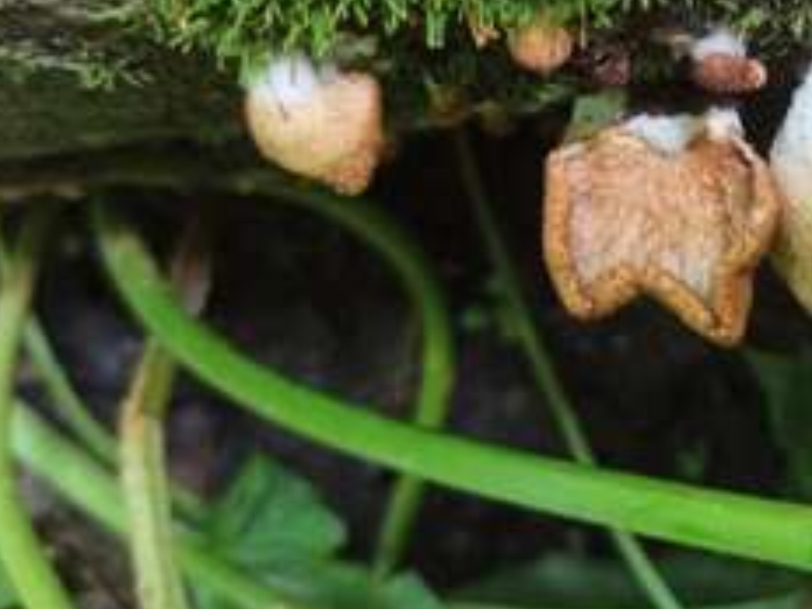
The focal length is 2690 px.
Q1. How far is the plant stem at pixel (572, 425) away from the brown mushroom at pixel (659, 222)? Measure in meters.
A1. Looks like 0.069m.

Q2. I'd like to know the width of the brown mushroom at pixel (659, 222). Measure in meters.
A2. Something like 0.023m.

